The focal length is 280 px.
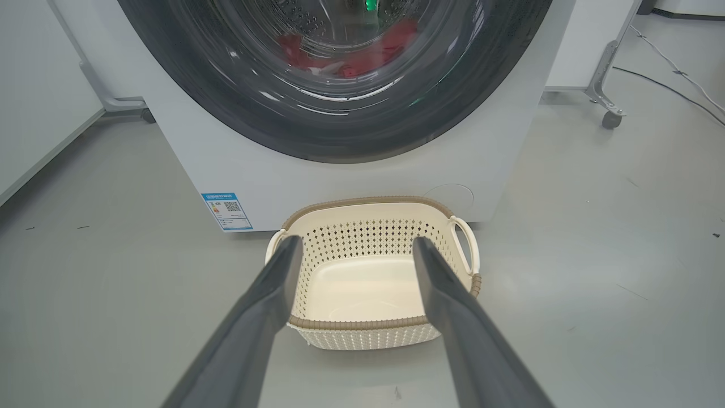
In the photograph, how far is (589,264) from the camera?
1.808ft

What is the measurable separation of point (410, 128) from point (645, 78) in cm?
163.2

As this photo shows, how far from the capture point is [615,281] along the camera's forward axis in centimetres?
52.3

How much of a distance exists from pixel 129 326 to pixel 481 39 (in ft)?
2.36

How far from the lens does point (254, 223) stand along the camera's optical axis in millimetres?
591

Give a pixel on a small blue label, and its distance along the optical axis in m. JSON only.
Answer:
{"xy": [226, 211], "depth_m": 0.566}

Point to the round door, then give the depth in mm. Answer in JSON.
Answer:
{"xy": [339, 144], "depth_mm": 400}

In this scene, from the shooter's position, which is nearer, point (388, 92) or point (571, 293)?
point (388, 92)

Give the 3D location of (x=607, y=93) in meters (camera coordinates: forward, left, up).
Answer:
(1.123, -1.042, 0.531)

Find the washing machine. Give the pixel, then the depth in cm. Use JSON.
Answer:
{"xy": [350, 175], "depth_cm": 49.9}

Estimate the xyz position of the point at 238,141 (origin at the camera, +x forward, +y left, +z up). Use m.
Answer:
(0.447, 0.205, 0.124)

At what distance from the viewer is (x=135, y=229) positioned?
658 mm

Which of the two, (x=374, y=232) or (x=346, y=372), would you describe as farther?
(x=374, y=232)

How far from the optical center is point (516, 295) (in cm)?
50.8

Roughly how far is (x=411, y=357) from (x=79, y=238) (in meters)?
0.82

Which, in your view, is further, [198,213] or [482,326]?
[198,213]

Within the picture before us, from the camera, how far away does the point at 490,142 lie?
1.492ft

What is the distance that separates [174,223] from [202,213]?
0.07 meters

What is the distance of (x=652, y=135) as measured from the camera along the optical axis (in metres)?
0.89

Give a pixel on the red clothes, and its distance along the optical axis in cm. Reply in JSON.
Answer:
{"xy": [390, 47], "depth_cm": 37.9}

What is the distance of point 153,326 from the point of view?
48.7 centimetres
